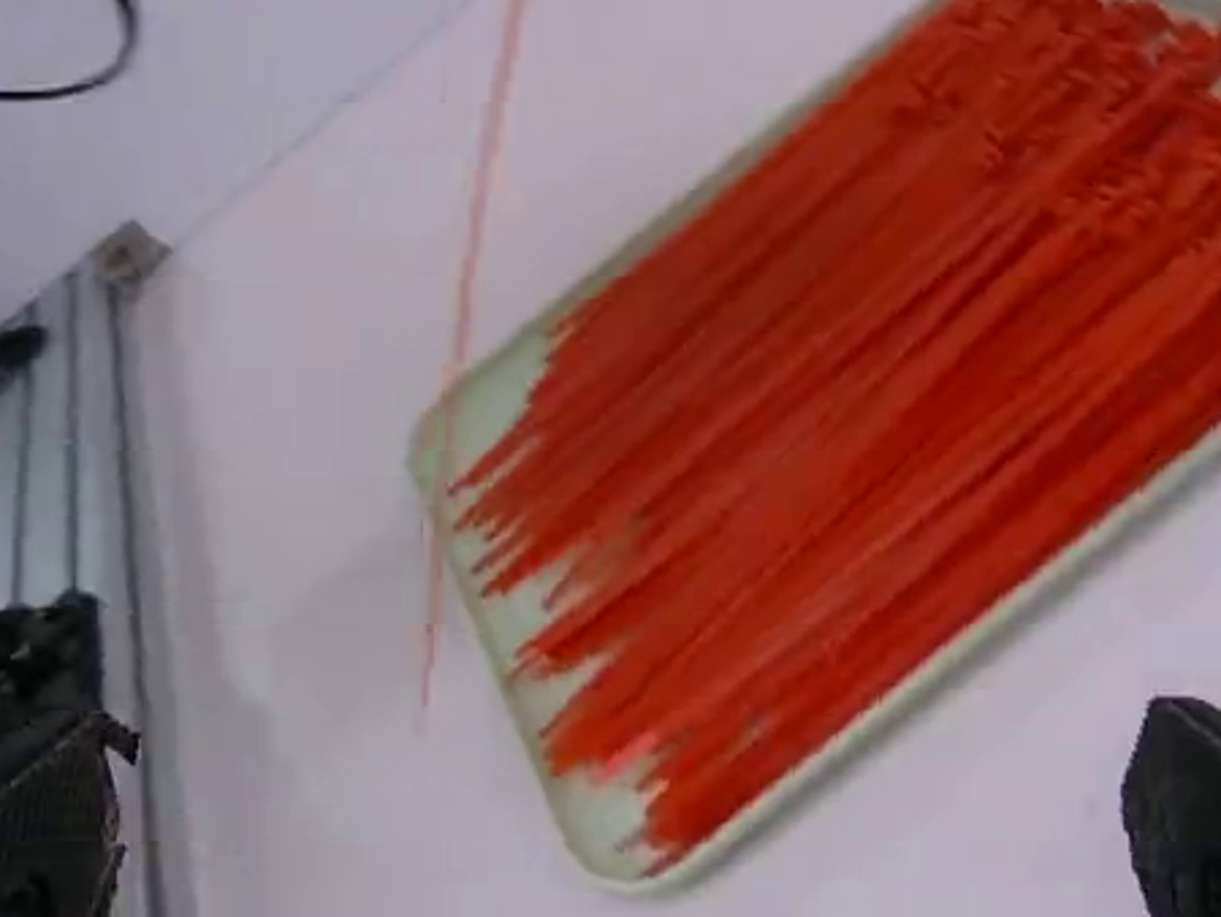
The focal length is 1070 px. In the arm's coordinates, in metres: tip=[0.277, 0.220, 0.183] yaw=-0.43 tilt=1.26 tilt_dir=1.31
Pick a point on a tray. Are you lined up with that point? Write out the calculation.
Tray: at (598, 817)
Going straight down, the gripper lands: below the image
Gap right in the image ≈ -0.131 m
Gap up in the image ≈ 0.093 m
Image right, in the arm's axes = (cos(yaw), sin(yaw)) = (cos(-0.43), sin(-0.43)) = (0.909, -0.417)
Image up, in the arm's axes = (-sin(yaw), cos(yaw)) = (0.417, 0.909)
Move = gap right * image right + gap up * image up = -0.131 * (0.909, -0.417) + 0.093 * (0.417, 0.909) = (-0.080, 0.139) m
Goal = tip + move = (0.277, 0.220) + (-0.080, 0.139) = (0.197, 0.359) m
Length of the move = sqrt((-0.080)^2 + 0.139^2) = 0.160 m
Lined up (within 0.02 m)? 0.160 >= 0.02, so no
